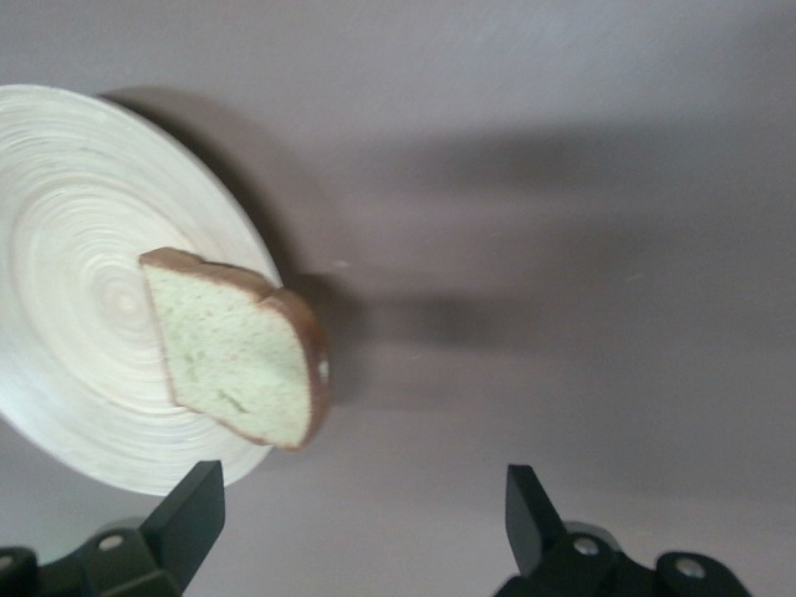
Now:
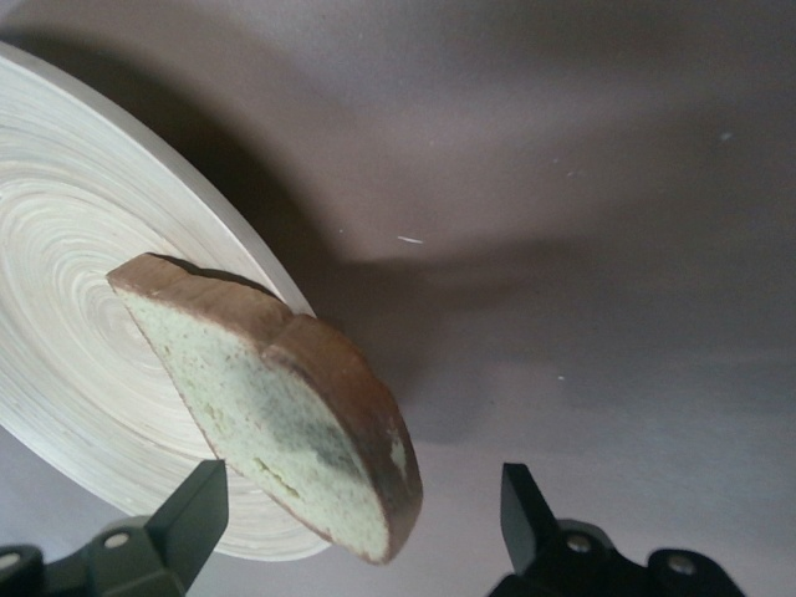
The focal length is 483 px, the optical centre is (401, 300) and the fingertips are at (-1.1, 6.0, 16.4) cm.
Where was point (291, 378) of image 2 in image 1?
[276, 316]
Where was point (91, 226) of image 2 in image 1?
[127, 224]
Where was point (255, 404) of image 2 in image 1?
[239, 340]
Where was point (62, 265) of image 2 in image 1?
[86, 247]
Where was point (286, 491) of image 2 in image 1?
[237, 411]
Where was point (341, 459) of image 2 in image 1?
[291, 368]
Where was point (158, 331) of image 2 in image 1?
[170, 296]
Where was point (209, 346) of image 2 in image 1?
[218, 302]
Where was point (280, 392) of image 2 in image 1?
[263, 327]
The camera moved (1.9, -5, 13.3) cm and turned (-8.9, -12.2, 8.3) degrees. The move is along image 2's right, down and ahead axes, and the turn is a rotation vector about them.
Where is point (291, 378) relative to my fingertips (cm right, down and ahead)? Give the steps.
In image 1: (276, 316)
Lens distortion: small
Without the rotation = (276, 316) rotated by (8.9, 12.2, -8.3) degrees = (379, 251)
Parallax in y = 251 - 378 = -127 px
Pixels from centre = 251 - 300 = -49 px
Depth = (focal length × move down - pixels from centre × move ahead) / parallax = (483 × (-5) - (-49) × 13.3) / (-127) = (-2415 - (-651.7)) / (-127) = -1763.3 / (-127) = 13.9 cm
Right of the camera = (x - centre x) × depth / focal length = (291 - 401) × 13.9 / 483 = -3.2 cm
Down from the camera = (y - centre y) × depth / focal length = (378 - 300) × 13.9 / 483 = 2.2 cm
From the fingertips = (right, down, depth) - fingertips = (-3.2, 2.2, 13.9) - (-1.1, 6.0, 16.4) = (-2.1, -3.8, -2.5) cm
Between the fingers? no
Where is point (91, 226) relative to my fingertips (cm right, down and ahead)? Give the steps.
In image 1: (127, 224)
Lens distortion: small
Without the rotation = (127, 224) rotated by (8.9, 12.2, -8.3) degrees = (232, 187)
Parallax in x = 232 - 91 = 141 px
Pixels from centre = 232 - 401 = -169 px
Depth = (focal length × move right - pixels from centre × move ahead) / parallax = (483 × 1.9 - (-169) × 13.3) / 141 = (917.7 - (-2247.7)) / 141 = 3165.4 / 141 = 22.4 cm
Right of the camera ≈ -14.5 cm
Down from the camera ≈ -3.5 cm
From the fingertips = (right, down, depth) - fingertips = (-14.5, -3.5, 22.4) - (-1.1, 6.0, 16.4) = (-13.4, -9.5, 6.0) cm
Between the fingers? no
